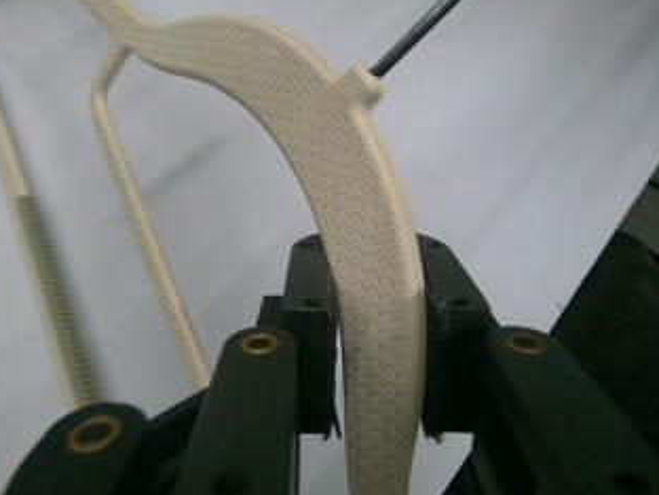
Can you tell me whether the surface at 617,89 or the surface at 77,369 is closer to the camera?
It looks like the surface at 77,369 is nearer.
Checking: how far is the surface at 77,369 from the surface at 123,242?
About 1.8 inches apart.
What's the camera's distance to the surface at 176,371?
It's about 5.8 inches away.
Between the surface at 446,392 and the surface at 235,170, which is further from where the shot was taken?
I think the surface at 235,170.
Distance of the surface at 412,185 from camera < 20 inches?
yes
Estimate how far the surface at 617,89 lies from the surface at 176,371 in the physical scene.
The distance is about 9.4 inches.
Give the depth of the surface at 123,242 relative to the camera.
6.5 inches, roughly.
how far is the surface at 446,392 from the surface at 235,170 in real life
It's about 5.3 inches.
